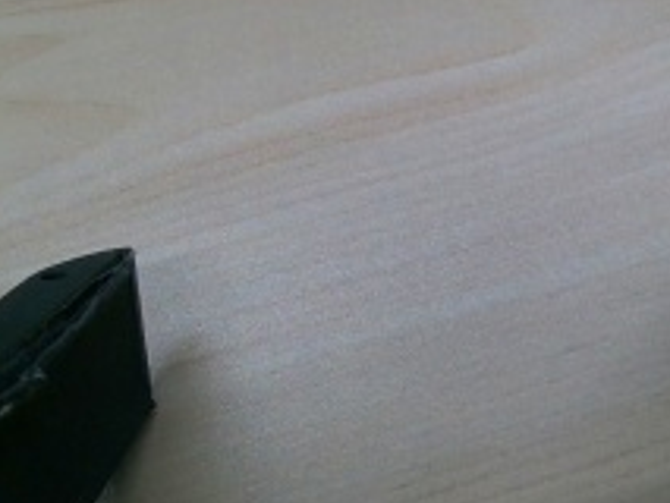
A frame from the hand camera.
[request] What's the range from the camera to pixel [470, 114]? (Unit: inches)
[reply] ~4.7in
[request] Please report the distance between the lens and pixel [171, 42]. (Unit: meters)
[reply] ~0.132m
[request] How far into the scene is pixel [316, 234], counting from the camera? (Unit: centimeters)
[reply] ~11.1cm
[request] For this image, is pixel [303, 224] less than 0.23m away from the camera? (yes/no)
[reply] Yes
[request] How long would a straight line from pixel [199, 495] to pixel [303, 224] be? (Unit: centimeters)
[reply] ~4.3cm
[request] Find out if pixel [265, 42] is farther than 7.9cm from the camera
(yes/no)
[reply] Yes
